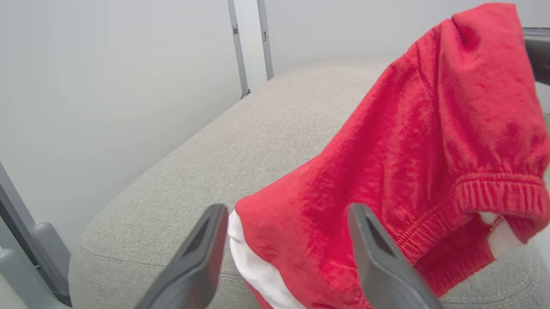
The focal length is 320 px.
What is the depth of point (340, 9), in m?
1.223
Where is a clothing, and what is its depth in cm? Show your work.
Pixel: (436, 154)
Endpoints: (355, 110), (466, 277)
Span in the image = sqrt((466 - 355)**2 + (277 - 110)**2) = 201 px
True span ~ 11.7 cm
Depth = focal length * true span / span in the image = 320 * 11.7 / 201 = 18.6 cm
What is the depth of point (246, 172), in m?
0.416
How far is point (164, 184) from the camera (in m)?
0.431
